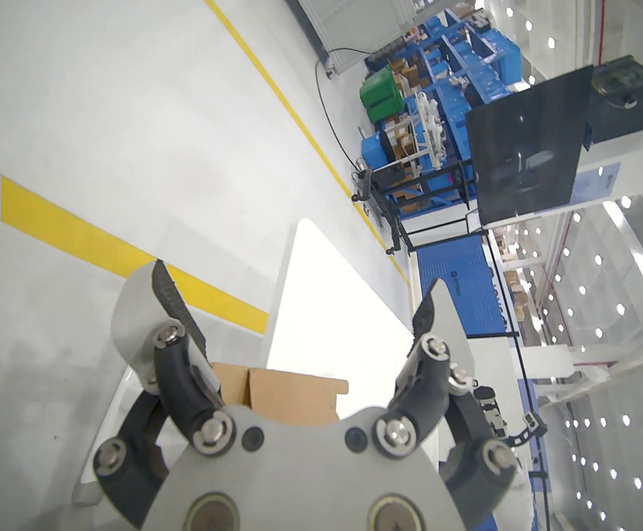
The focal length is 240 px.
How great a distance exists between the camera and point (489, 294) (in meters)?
3.119

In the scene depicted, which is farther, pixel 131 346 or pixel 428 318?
pixel 428 318

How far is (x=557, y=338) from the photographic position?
3959mm

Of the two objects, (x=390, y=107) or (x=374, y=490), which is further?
(x=390, y=107)

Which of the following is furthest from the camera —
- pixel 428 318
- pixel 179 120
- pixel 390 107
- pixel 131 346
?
pixel 390 107

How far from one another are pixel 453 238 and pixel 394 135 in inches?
72.79

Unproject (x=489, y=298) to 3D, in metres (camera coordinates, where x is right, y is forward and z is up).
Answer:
(2.409, 3.097, -0.380)

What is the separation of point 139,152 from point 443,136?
2.887 metres

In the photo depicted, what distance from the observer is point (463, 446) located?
2.70 inches

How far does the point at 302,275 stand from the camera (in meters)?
0.321

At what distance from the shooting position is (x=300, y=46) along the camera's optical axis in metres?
2.056

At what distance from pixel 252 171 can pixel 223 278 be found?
600 millimetres

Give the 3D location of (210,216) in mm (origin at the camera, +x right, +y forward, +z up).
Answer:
(-387, 956, 212)

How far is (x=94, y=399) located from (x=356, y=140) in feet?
10.521

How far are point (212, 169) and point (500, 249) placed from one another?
5.331 m

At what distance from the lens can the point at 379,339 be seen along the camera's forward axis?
518 millimetres

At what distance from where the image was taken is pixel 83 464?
19.43 inches

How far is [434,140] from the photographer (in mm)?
2360

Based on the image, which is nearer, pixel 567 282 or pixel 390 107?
pixel 390 107

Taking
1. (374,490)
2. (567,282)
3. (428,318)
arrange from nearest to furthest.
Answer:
(374,490) < (428,318) < (567,282)

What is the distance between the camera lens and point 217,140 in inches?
41.77

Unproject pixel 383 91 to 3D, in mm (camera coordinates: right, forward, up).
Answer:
(1140, 3495, 2672)

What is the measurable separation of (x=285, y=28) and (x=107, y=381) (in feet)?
8.726
